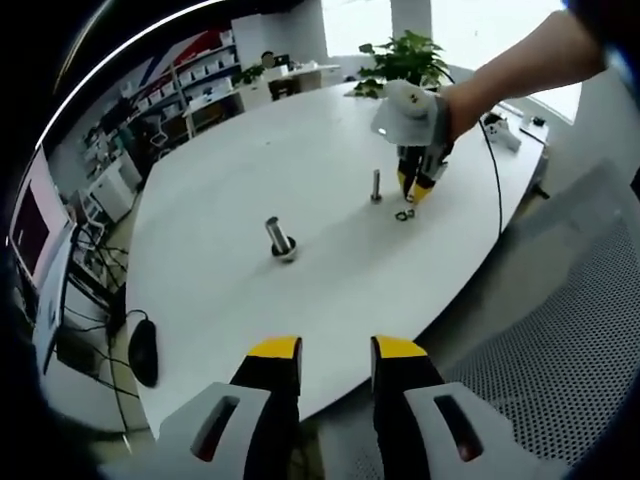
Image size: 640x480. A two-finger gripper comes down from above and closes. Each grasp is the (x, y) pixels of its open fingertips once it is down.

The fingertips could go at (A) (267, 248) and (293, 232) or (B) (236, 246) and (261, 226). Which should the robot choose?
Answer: A

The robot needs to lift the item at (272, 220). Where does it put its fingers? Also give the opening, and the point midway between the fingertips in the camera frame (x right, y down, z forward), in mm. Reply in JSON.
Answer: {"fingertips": [[265, 246], [293, 233]], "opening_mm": 40, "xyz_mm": [-68, -5, 267]}

